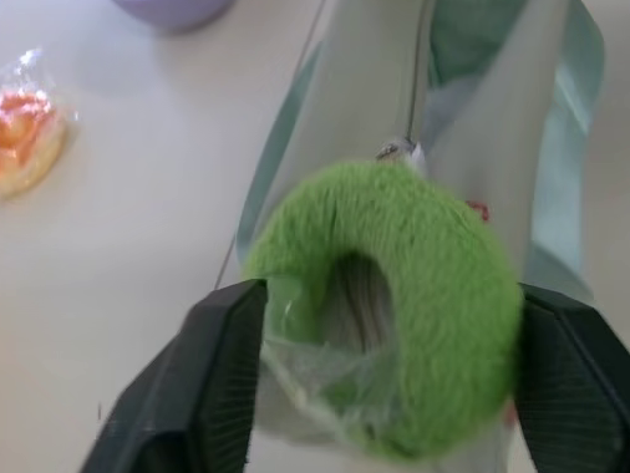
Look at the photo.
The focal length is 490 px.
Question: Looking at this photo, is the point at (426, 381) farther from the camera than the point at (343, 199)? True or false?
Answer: False.

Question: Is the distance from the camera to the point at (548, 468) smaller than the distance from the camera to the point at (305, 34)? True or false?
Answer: True.

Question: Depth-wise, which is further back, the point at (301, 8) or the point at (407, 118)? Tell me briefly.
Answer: Farther: the point at (301, 8)

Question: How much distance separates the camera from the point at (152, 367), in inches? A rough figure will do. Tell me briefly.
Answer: About 3 in from the camera.

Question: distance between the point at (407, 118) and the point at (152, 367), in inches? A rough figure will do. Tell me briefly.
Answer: About 4 in apart.

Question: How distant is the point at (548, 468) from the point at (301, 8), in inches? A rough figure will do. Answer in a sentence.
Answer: They're about 17 in apart.

